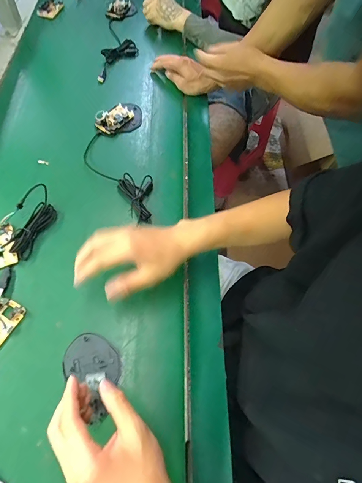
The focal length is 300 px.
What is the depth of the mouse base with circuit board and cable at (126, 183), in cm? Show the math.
Edges: (118, 104), (138, 224)
Physical size ≈ 23.9 cm
Size in the image = √((138 − 118)² + (224 − 104)²) = 122 px
Distance = focal length × physical size ÷ size in the image = 300 × 23.9 ÷ 122 = 58.8 cm
